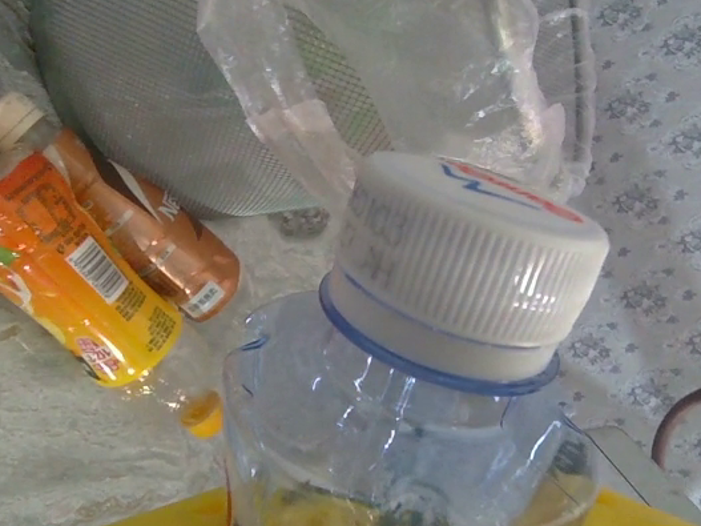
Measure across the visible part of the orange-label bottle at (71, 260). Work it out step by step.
Physical span ~ 5.5 cm
Endpoints: (22, 310), (100, 232)
Span in the image = sqrt((100 - 22)**2 + (310 - 232)**2) = 110 px
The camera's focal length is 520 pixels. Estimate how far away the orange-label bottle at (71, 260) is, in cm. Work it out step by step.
Distance = focal length * physical span / span in the image = 520 * 5.5 / 110 = 26.0 cm
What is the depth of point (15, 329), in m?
0.291
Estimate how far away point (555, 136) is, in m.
0.213
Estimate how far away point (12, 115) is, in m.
0.269
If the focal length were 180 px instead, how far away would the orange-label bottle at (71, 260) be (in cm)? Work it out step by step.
Distance = focal length * physical span / span in the image = 180 * 5.5 / 110 = 9.0 cm
